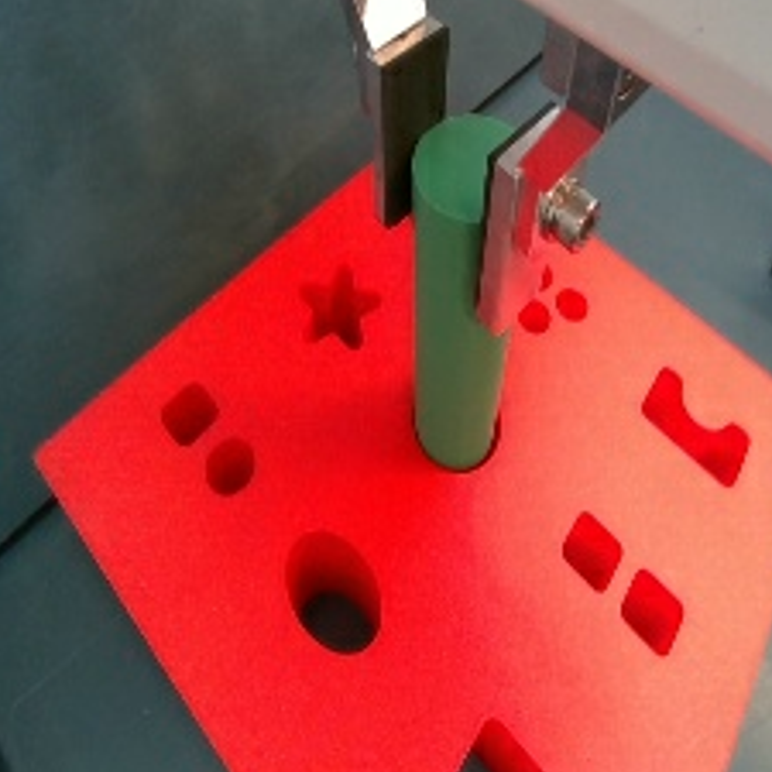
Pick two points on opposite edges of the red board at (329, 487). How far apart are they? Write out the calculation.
Actual size: about 26.1 cm
Edges: (83, 415), (771, 618)
Apparent size = sqrt((771 - 83)^2 + (618 - 415)^2) = 717 px
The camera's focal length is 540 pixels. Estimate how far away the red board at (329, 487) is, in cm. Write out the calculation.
Distance = focal length * actual size / apparent size = 540 * 26.1 / 717 = 19.7 cm
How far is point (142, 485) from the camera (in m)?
0.195
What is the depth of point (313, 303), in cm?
25.0
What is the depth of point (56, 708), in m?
0.203
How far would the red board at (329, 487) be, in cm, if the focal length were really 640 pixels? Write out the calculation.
Distance = focal length * actual size / apparent size = 640 * 26.1 / 717 = 23.3 cm
